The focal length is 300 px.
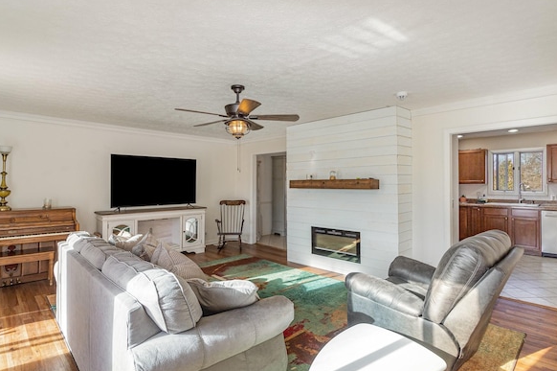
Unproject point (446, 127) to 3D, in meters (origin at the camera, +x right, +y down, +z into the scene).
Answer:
(2.32, -0.81, 4.06)

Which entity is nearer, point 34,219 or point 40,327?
point 40,327

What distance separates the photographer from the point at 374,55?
8.22 feet

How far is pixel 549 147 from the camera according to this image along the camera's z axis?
554 cm

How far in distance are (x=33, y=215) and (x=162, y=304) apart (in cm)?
424

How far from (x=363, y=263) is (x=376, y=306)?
2.41m

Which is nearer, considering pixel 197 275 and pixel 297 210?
pixel 197 275

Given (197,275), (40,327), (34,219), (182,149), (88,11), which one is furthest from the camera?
(182,149)

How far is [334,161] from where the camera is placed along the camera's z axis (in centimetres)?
488

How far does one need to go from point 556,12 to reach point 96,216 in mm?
6388

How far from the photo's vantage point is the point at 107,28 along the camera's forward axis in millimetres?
2114

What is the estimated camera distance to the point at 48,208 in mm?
4725

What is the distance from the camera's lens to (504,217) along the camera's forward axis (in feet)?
19.2

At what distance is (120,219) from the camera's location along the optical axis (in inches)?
206

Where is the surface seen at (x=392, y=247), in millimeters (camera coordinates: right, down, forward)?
(1625, 882, 4187)

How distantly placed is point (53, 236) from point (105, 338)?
347 centimetres

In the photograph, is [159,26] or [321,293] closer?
[159,26]

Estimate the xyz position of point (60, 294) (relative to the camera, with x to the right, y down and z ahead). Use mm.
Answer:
(-2098, 1053, 2936)

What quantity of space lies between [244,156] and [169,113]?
2.96m

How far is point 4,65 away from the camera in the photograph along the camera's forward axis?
9.12ft

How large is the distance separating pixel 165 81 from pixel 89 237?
1.78 metres

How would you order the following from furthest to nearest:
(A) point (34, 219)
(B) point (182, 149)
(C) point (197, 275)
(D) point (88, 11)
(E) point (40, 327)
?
1. (B) point (182, 149)
2. (A) point (34, 219)
3. (E) point (40, 327)
4. (C) point (197, 275)
5. (D) point (88, 11)

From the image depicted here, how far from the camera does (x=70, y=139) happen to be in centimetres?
516
